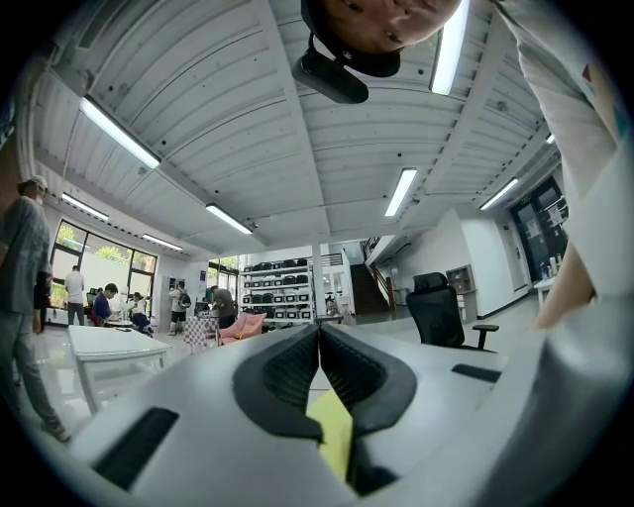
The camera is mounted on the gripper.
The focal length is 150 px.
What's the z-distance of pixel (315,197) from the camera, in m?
From where the picture was taken, pixel (315,197) is about 2.665 metres away.

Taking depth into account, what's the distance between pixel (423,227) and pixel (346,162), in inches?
The segment joining pixel (423,227) and pixel (346,162) has a length of 129.7 inches.

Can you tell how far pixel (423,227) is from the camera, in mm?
Pixel (423,227) appears at a camera distance of 3807 millimetres.

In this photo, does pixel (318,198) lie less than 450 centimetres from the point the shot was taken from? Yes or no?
Yes

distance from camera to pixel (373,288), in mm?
The range from the camera to pixel (373,288) is 5827 millimetres.

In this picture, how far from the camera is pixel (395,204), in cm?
Pixel (395,204) has a depth from the camera of 232.5 centimetres.

